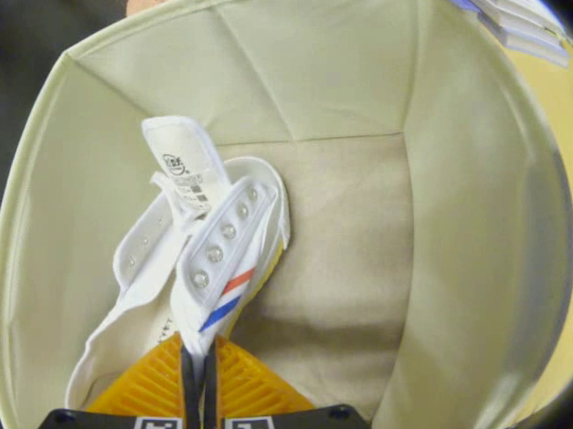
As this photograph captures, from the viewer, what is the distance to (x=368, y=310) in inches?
8.40

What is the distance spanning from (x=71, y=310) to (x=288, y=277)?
0.158 meters

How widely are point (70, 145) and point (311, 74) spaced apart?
0.453 ft

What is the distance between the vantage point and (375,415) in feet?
0.640

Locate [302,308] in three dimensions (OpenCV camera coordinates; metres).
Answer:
(0.016, 0.084, 0.225)

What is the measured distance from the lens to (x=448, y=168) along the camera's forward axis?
0.135m

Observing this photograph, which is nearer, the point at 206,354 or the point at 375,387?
the point at 206,354

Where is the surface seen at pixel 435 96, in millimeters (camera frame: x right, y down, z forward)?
(82, -68, 131)

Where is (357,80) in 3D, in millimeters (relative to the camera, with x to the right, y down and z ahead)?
(46, -87, 156)

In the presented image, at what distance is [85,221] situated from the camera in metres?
0.136

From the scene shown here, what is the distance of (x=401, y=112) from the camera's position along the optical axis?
189mm

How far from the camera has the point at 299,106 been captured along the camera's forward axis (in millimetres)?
185

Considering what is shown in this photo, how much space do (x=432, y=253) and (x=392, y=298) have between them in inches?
2.56

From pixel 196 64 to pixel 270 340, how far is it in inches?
9.14

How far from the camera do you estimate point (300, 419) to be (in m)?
0.066

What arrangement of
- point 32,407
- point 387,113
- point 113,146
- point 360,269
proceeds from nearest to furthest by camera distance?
point 32,407, point 113,146, point 387,113, point 360,269

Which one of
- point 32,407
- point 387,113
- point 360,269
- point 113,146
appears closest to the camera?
point 32,407

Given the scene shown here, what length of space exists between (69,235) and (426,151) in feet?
0.695

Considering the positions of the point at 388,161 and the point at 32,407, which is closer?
the point at 32,407

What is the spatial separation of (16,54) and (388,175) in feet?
1.900

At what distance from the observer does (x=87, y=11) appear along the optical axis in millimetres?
377

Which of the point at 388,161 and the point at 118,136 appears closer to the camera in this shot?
the point at 118,136

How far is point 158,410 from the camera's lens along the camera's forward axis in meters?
0.069
